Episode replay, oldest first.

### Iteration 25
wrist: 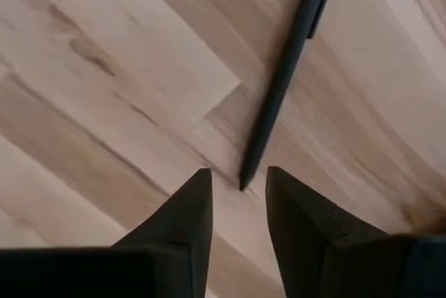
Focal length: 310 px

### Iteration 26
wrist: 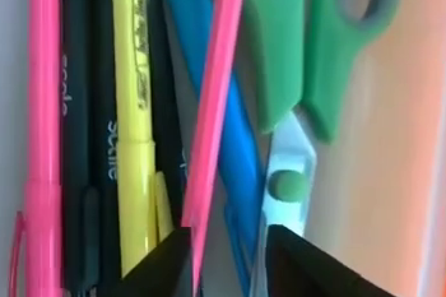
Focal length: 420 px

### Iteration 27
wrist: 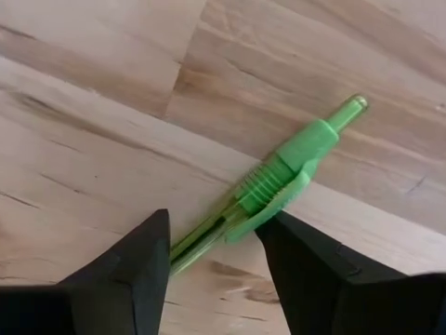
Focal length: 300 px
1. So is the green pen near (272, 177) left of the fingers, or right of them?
The green pen near (272, 177)? right.
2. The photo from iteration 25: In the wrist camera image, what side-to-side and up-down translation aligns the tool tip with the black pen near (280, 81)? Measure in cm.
It needs 3.1 cm right and 1.7 cm up.
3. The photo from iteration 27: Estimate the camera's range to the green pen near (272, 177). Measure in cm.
About 7.7 cm from the camera.
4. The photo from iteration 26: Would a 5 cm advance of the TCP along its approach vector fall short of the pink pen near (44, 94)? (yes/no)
no
